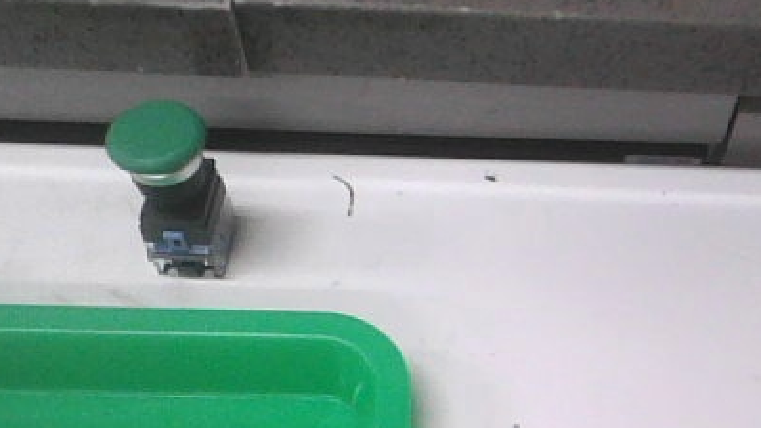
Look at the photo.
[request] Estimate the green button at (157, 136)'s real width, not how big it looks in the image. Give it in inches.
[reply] Around 1.4 in.
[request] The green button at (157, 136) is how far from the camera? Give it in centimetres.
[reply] Around 36.8 cm.
